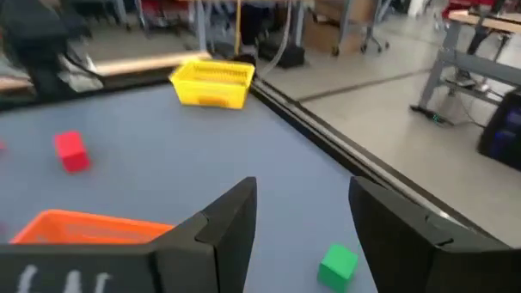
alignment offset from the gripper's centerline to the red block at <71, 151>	28 cm to the left / 9 cm down
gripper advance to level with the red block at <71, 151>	24 cm
